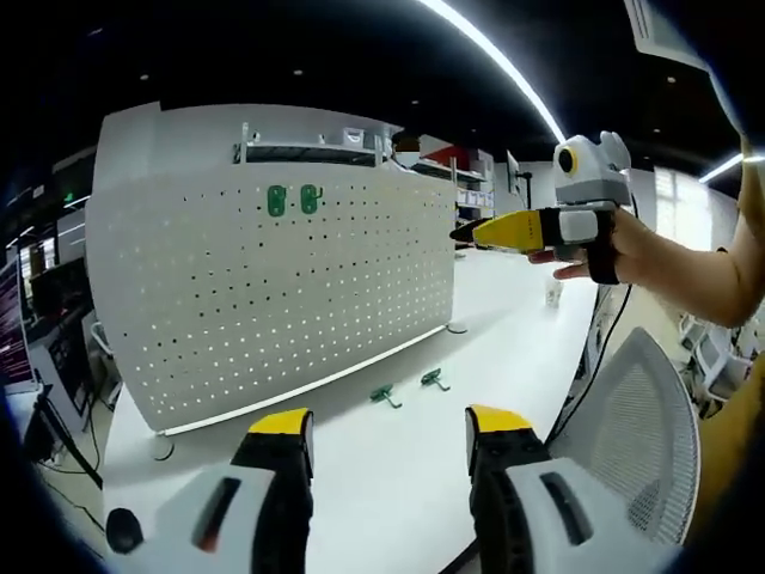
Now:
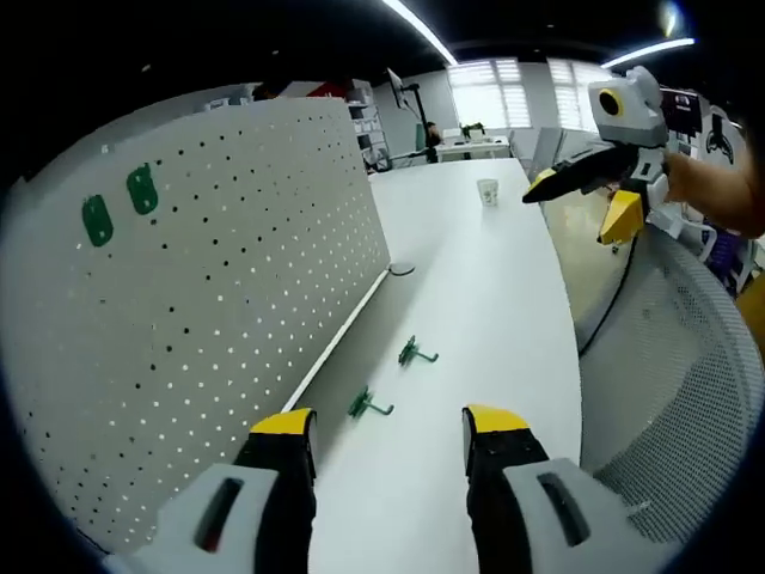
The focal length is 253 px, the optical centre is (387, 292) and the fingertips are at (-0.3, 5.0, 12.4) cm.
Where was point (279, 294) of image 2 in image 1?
[351, 306]
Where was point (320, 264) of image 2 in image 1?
[389, 300]
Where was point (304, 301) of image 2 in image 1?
[366, 319]
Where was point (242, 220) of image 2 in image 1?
[358, 246]
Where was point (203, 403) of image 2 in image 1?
[252, 348]
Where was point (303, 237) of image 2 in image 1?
[390, 274]
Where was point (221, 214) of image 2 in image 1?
[348, 236]
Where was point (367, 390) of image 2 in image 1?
[390, 388]
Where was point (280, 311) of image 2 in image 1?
[347, 316]
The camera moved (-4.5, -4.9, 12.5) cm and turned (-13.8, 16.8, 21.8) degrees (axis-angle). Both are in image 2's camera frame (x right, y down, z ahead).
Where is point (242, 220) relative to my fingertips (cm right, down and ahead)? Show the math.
Match in image 1: (358, 246)
Lens distortion: too large to triangulate
Depth by eye ≈ 23.0 cm
Right of the camera ≈ -15.5 cm
Down from the camera ≈ -7.7 cm
From the fingertips = (right, down, depth) - fingertips = (-15.5, -7.7, 23.0) - (-0.3, 5.0, 12.4) = (-15.2, -12.7, 10.6) cm
Is that point where the fingertips would close? no
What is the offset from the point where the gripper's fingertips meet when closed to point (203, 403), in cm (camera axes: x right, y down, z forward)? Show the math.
Match in image 1: (252, 348)
Lens distortion: too large to triangulate
Depth by eye ≈ 18.9 cm
Right of the camera ≈ -18.8 cm
Down from the camera ≈ 11.4 cm
From the fingertips = (right, down, depth) - fingertips = (-18.8, 11.4, 18.9) - (-0.3, 5.0, 12.4) = (-18.5, 6.4, 6.5) cm
Is that point where the fingertips would close? no
